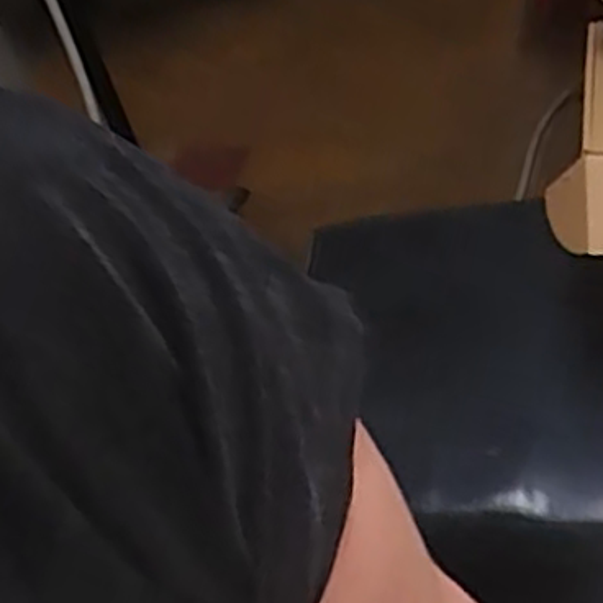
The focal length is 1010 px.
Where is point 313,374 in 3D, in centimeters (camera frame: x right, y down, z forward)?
(0.3, 1.8, 25.3)

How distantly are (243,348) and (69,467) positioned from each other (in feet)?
0.18

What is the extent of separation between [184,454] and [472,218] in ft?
2.63

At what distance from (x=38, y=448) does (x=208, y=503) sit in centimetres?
3.9

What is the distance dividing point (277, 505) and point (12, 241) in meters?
0.08

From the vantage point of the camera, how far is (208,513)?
8.08 inches

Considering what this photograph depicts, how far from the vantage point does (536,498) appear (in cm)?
72.1

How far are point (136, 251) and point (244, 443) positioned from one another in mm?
47

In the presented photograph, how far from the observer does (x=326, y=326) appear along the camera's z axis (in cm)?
26.3

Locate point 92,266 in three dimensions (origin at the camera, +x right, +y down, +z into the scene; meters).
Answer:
(-0.038, -0.006, 0.195)

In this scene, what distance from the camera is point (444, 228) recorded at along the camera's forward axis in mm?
982

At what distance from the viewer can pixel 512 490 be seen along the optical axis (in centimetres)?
72.8

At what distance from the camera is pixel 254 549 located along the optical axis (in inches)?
8.56

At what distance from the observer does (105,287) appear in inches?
7.66

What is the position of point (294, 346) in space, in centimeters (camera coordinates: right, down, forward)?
(-0.1, 1.1, 25.1)

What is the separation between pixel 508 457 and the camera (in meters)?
0.74

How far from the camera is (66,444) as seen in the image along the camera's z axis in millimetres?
184
